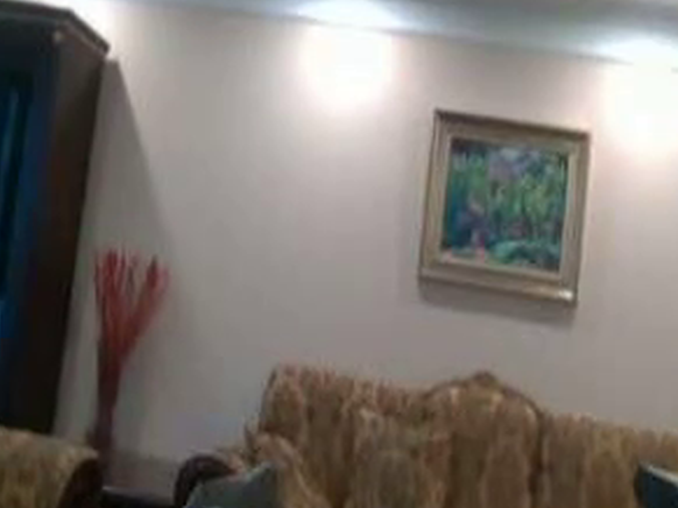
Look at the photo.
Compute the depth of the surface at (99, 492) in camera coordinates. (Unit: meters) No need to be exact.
Close to 2.69 meters.
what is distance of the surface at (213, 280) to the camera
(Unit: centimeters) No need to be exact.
Approximately 395 centimeters.
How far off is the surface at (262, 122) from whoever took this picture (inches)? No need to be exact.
Approximately 157 inches.
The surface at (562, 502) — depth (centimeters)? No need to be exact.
Approximately 318 centimeters.
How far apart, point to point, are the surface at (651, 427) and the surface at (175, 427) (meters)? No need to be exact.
roughly 2.29 meters
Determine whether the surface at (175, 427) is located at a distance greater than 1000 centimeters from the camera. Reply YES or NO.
NO
